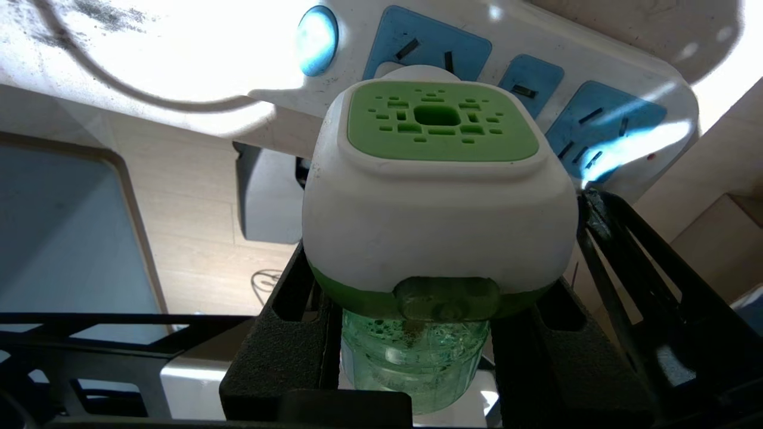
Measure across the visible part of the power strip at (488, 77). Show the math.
True span ≈ 15.5 cm
Edge pixels: (339, 36), (692, 134)
Apparent span = √((692 - 339)² + (134 - 36)²) = 366 px
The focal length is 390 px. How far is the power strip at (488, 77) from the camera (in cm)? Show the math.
Depth = focal length · true span / apparent span = 390 · 15.5 / 366 = 16.5 cm
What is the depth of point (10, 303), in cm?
83.9
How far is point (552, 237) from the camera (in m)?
0.07
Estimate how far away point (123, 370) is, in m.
0.32
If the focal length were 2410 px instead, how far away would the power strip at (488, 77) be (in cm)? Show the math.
Depth = focal length · true span / apparent span = 2410 · 15.5 / 366 = 102.1 cm
